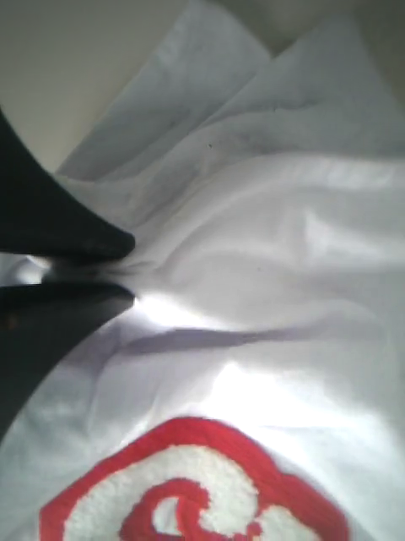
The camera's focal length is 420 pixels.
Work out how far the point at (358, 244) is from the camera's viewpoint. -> Around 0.143 m
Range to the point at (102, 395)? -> Around 0.150 m
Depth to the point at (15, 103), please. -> Around 0.162 m
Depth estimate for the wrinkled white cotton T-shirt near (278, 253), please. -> Around 0.142 m
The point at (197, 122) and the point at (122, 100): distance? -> Around 0.028 m
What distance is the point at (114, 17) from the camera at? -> Around 0.151 m
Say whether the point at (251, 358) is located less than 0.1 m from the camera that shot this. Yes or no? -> No
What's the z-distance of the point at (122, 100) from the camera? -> Around 0.151 m
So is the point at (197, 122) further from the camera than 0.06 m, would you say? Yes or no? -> Yes
